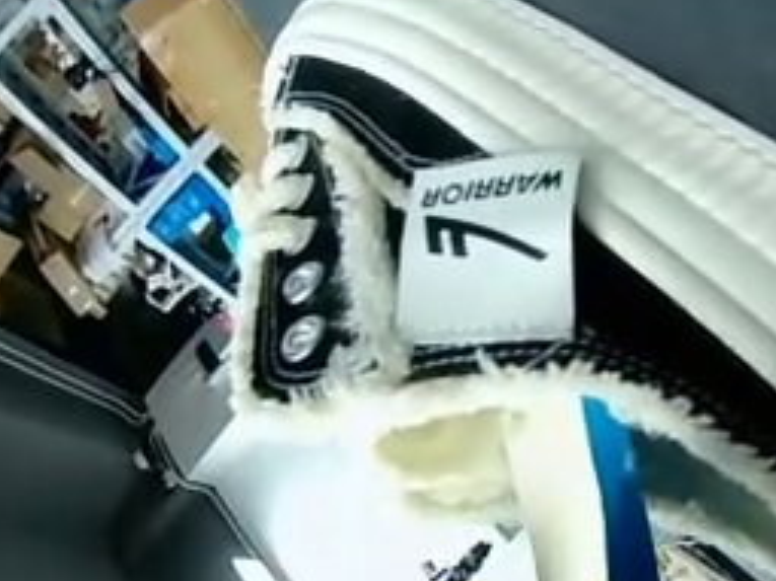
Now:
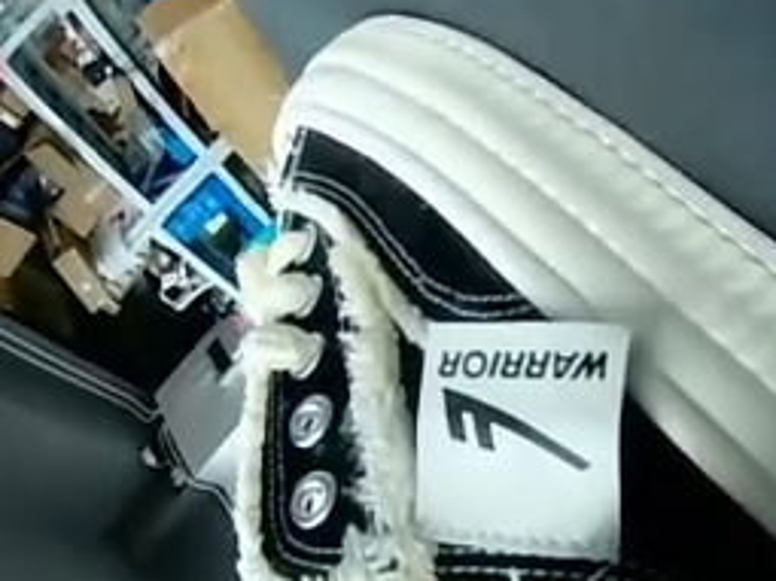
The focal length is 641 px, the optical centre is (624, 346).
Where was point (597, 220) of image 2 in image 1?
[550, 92]
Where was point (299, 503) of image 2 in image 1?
[289, 343]
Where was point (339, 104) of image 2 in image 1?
[327, 30]
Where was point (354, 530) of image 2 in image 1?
[339, 348]
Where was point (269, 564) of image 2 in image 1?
[258, 393]
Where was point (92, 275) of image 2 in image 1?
[79, 278]
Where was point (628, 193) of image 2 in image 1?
[575, 70]
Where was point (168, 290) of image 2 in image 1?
[154, 292]
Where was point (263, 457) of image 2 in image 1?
[257, 318]
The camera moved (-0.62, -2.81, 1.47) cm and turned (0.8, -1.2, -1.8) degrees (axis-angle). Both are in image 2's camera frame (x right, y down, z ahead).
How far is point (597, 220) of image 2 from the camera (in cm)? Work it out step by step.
Same point in image 1: (550, 92)
Lens distortion: too large to triangulate
Depth ≈ 10.6 cm
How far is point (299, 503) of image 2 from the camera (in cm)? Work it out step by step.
Same point in image 1: (289, 343)
Lens distortion: too large to triangulate
Depth ≈ 10.3 cm
